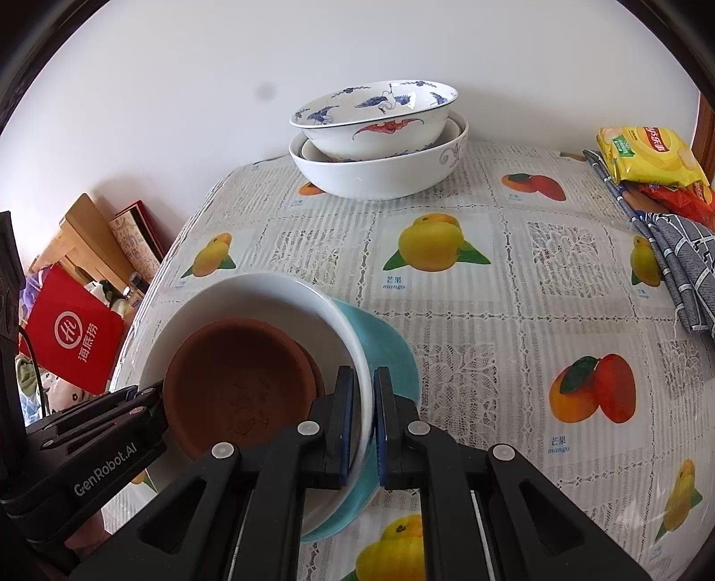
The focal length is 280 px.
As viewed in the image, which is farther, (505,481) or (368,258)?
(368,258)

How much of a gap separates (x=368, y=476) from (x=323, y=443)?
4.6 centimetres

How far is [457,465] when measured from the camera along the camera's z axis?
0.200 ft

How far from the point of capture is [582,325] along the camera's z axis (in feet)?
0.535

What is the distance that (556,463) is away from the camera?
12.0cm

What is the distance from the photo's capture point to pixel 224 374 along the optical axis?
0.121 meters

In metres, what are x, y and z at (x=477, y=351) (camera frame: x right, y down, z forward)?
(0.077, 0.032, 0.174)

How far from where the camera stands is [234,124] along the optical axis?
1.169 feet

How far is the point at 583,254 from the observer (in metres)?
0.195

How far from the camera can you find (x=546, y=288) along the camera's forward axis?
0.187m

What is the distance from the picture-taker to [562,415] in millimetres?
136

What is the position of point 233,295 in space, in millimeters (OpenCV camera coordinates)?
(-67, -5, 133)

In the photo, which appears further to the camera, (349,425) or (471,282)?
(471,282)

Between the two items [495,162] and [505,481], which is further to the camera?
[495,162]

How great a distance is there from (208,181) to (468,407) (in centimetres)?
57.3

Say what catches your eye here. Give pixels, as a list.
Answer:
- checked grey cloth (684, 264)
- fruit-print lace cloth (492, 291)
- red bag (72, 335)

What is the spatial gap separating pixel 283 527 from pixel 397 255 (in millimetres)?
211

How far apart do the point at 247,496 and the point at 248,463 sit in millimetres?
11
